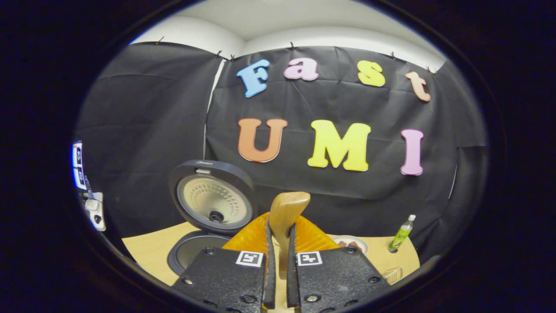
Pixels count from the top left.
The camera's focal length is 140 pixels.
1. how far away is the surface at column 258, row 229 from the camera in this shot
A rough figure will do.
about 10 cm
2. Range to the surface at column 314, row 221? A rough figure will do.
about 77 cm
3. Which of these two is further from the camera: the surface at column 228, row 248, the surface at column 332, row 171?
the surface at column 332, row 171
4. Using depth, how far is the surface at column 332, row 171 from the surface at column 184, row 87? A rough figure will do.
about 133 cm
5. I'd like the distance from the camera to the surface at column 326, row 171. A rough figure will do.
about 76 cm
6. Compute the depth of the surface at column 184, row 87 in camera coordinates. A rough figure will do.
about 79 cm
